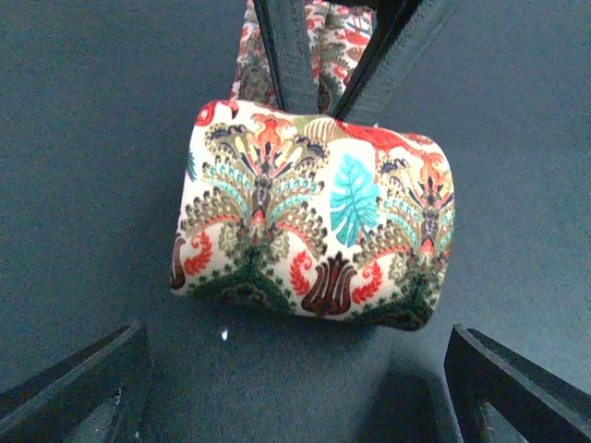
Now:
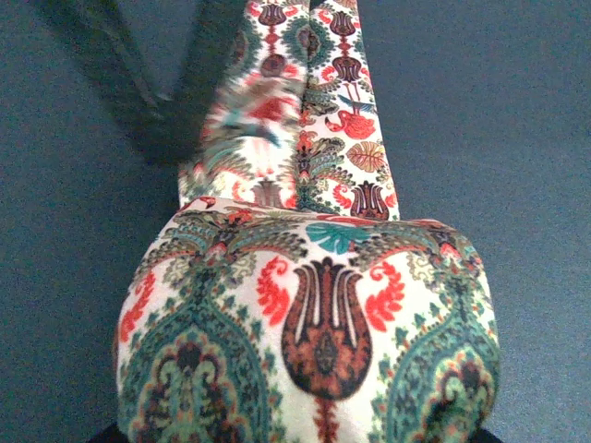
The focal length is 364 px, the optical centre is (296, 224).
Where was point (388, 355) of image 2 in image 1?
moved
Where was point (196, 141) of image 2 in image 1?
moved
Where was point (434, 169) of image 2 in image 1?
hidden
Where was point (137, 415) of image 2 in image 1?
moved
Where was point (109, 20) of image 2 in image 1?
moved
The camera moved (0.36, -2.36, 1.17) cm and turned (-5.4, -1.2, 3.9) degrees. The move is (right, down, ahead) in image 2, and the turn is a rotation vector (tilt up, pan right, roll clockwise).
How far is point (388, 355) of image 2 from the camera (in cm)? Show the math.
Match in image 1: it moved, so can't triangulate
Depth ~ 5.2 cm
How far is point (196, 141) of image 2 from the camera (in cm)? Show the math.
Match in image 1: it moved, so can't triangulate
Depth ~ 10.0 cm
